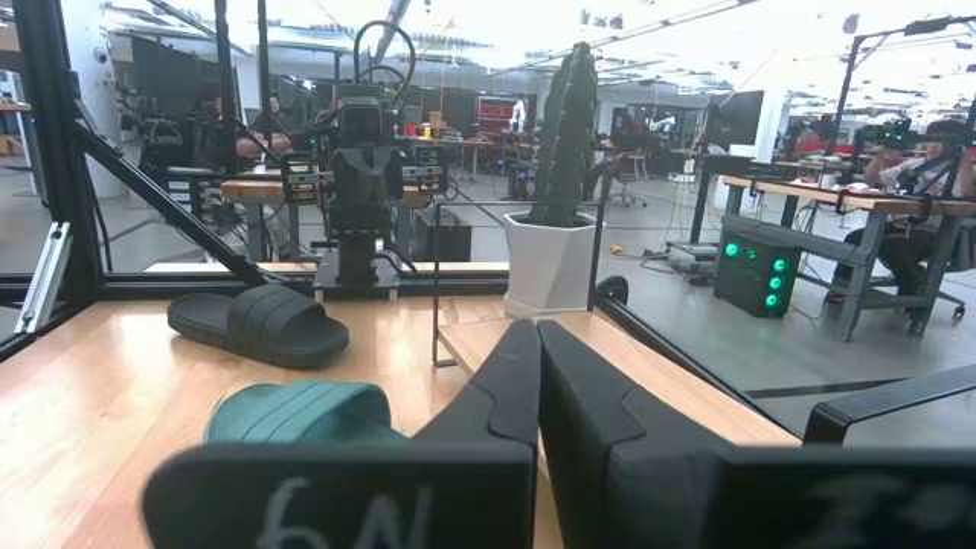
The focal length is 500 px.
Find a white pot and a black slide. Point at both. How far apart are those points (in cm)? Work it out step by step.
White pot: at (551, 250), depth ~ 65.2 cm
Black slide: at (269, 325), depth ~ 52.8 cm
Offset in the image plane ~ 32.9 cm
Depth offset = 65.2 - 52.8 = 12.4 cm
Straight-line distance = sqrt(offset in the image plane**2 + depth offset**2) = sqrt(32.9**2 + 12.4**2) = 35.2 cm
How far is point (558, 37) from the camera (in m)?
4.815
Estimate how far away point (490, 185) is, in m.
4.870
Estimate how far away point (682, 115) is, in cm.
489.9
